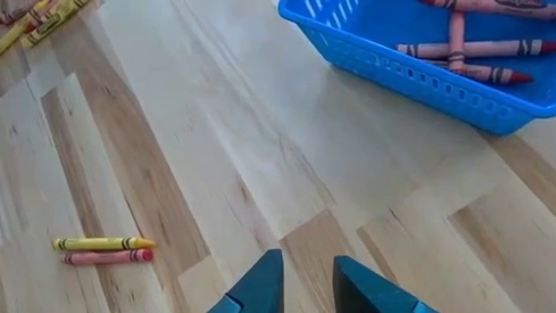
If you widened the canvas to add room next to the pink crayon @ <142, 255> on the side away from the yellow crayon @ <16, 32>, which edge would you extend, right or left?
Right.

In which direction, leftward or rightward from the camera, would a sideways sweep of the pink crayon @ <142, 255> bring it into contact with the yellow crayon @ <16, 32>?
Leftward.

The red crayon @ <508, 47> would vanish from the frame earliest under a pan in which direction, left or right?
Left.

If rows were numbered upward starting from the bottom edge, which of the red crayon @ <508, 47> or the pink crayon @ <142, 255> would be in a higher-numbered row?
The red crayon.

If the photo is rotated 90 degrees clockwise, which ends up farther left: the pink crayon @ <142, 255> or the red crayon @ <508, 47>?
The pink crayon.

